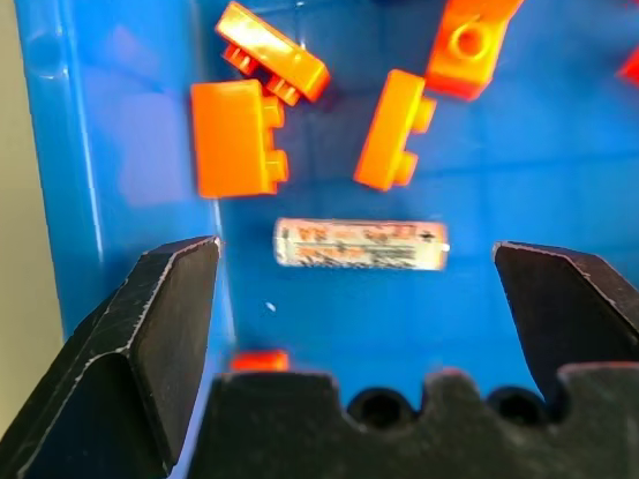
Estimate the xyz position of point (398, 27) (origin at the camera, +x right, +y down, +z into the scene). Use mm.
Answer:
(23, -62, 131)

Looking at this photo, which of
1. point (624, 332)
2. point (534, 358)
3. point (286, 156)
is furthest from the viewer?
point (286, 156)

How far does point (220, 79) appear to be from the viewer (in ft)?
0.447

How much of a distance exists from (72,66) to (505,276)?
0.326 ft

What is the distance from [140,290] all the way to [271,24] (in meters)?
0.097

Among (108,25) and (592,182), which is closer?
(108,25)

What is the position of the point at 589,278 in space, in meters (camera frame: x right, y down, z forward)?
(0.043, 0.006, 0.071)

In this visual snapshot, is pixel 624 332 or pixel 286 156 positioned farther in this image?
pixel 286 156

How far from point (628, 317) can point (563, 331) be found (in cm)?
1.6

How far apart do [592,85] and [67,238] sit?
5.42 inches

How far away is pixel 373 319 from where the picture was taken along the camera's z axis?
13.7cm

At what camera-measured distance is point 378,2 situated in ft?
0.431

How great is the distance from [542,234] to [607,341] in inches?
2.72

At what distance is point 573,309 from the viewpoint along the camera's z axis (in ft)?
0.246

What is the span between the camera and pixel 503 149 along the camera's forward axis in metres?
0.131

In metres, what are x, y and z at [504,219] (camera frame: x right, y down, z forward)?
(0.054, -0.006, 0.132)

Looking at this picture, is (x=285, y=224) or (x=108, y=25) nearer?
(x=108, y=25)

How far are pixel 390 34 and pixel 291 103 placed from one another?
3.6 centimetres

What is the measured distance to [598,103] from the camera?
126mm

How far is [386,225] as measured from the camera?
124 millimetres

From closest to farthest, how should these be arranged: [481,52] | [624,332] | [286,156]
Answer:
[624,332] → [481,52] → [286,156]

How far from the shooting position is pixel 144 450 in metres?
0.067

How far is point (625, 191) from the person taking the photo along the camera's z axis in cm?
12.7
